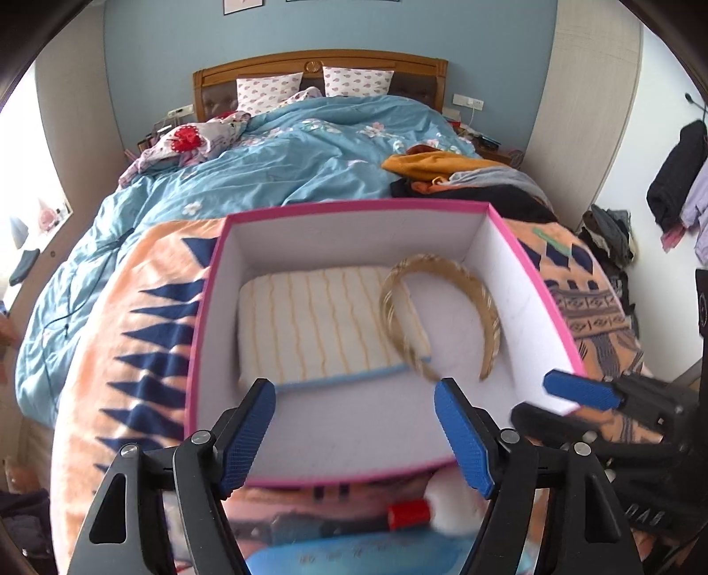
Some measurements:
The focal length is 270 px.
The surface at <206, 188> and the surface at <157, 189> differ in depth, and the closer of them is the surface at <206, 188>.
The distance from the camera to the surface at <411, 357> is 24.5cm.
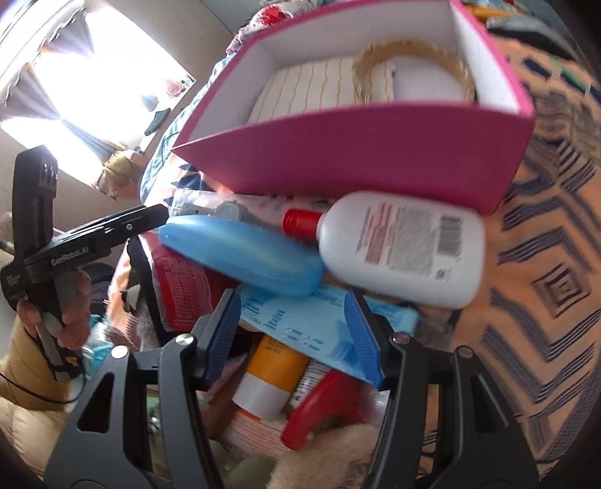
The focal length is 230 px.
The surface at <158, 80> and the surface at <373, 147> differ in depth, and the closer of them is the surface at <373, 147>.
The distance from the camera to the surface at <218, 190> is 30.9cm.
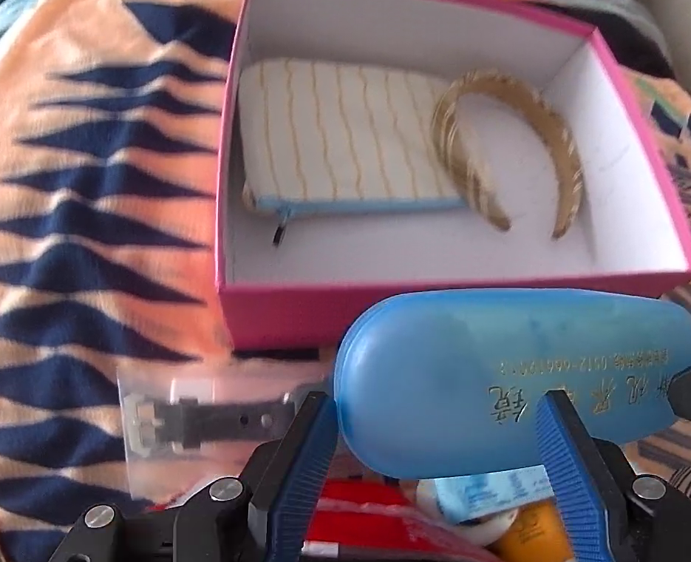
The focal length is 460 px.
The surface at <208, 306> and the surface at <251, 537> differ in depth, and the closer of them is the surface at <251, 537>.
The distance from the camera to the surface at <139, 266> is 27.5cm.
